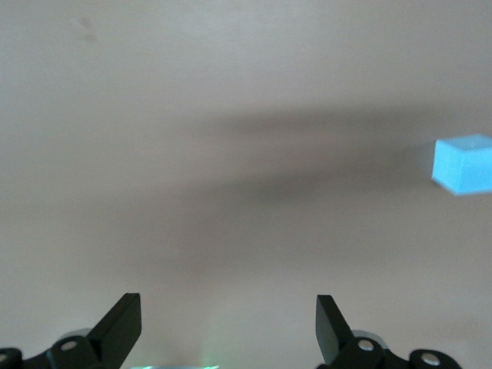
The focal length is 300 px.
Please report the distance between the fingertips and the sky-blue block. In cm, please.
38.0
